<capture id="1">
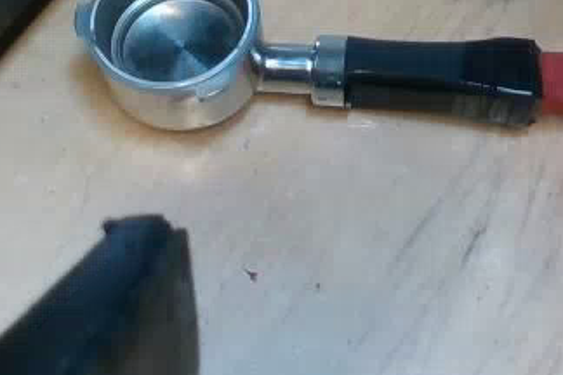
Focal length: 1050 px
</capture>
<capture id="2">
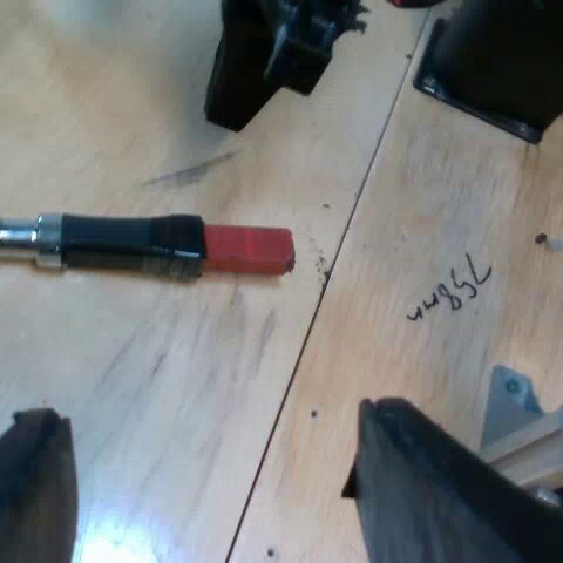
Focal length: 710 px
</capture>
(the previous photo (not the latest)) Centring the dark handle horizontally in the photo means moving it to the left.
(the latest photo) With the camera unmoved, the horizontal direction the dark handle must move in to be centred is right.
